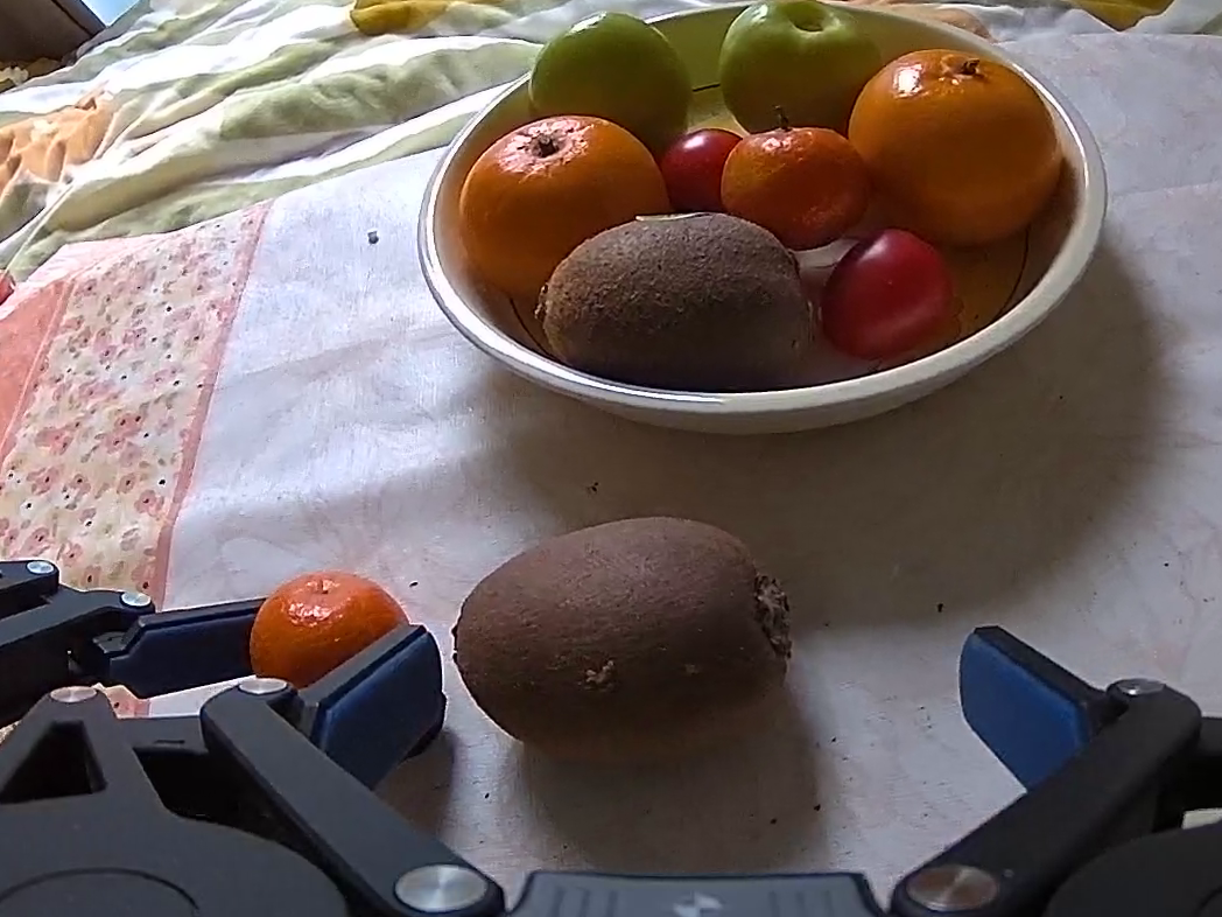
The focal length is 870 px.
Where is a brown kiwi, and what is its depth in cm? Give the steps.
Location: (632, 637)
Edges: (613, 522), (630, 758)
Size in pixels = √((630 − 613)² + (758 − 522)²) = 237 px
Physical size ≈ 4.6 cm
Depth = focal length × physical size ÷ size in pixels = 870 × 4.6 ÷ 237 = 16.9 cm
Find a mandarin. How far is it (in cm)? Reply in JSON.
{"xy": [956, 137], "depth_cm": 21.1}
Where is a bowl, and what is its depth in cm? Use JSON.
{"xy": [1060, 242], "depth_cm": 21.6}
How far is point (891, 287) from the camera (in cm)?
20.9
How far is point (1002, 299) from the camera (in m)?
0.229
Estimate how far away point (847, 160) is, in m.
0.216
